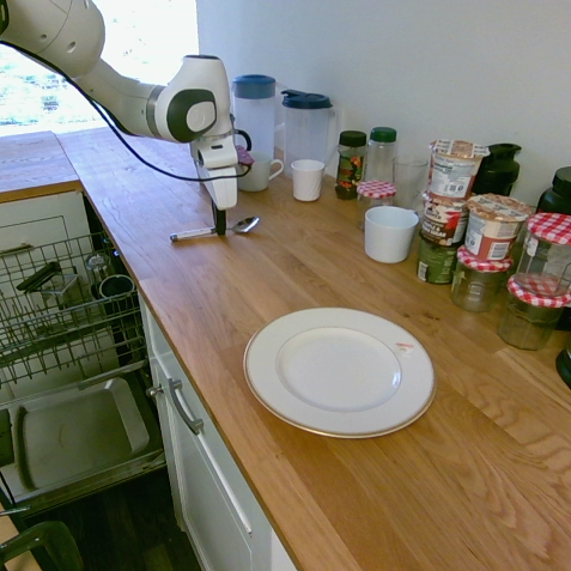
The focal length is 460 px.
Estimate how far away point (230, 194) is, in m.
0.850
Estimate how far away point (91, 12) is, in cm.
55.7
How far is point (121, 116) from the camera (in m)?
0.787
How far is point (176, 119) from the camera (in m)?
0.736
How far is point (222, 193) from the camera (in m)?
0.844
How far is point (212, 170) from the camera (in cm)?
83.5
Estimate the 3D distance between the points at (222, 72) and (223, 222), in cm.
29.4
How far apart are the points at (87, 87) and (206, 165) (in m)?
0.222
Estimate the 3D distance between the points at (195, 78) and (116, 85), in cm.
13.1
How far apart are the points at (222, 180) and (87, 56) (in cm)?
31.0
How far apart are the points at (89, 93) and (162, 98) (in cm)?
11.4
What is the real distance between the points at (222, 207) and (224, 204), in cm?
0.9
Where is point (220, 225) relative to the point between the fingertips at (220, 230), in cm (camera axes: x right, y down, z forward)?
0.2, -0.8, -2.0
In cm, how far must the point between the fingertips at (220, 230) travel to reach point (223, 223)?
2.7
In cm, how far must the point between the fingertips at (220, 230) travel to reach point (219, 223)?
2.8
